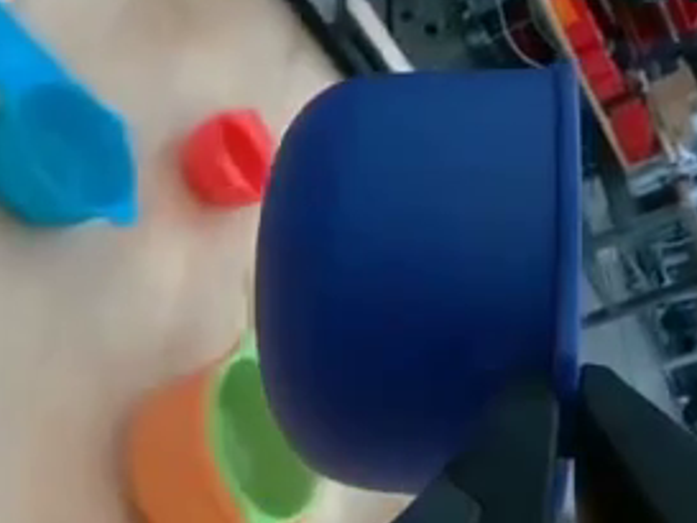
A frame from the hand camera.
The estimated depth of pixel [77, 424] from the camera is 0.351 m.
The distance of pixel [575, 442] from pixel [6, 519] is about 0.273 m.
The real-world distance between pixel [621, 131] and pixel [77, 424] is approximately 3.713 m.
